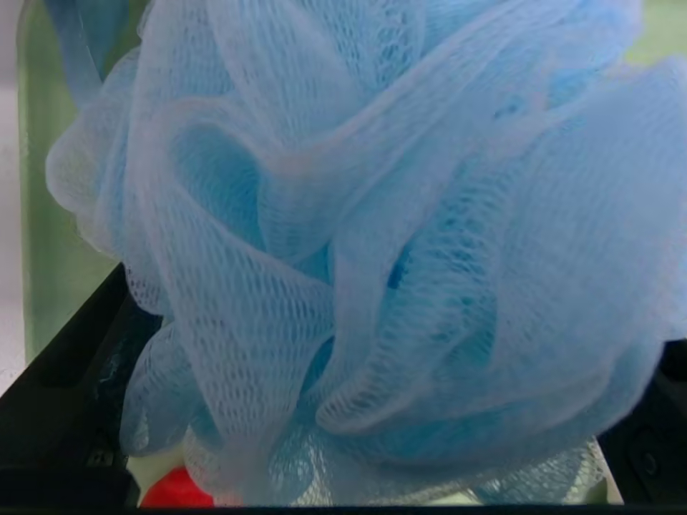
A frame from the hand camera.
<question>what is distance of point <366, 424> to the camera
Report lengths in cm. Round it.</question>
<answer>Depth: 7 cm.</answer>
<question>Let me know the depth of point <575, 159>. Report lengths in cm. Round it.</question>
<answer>That's 7 cm.</answer>
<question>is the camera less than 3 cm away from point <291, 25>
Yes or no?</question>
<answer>no</answer>
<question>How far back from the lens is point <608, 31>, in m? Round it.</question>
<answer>Around 0.07 m.</answer>
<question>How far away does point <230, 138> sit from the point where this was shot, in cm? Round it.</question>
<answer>7 cm or so.</answer>
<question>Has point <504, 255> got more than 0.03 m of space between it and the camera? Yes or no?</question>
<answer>yes</answer>
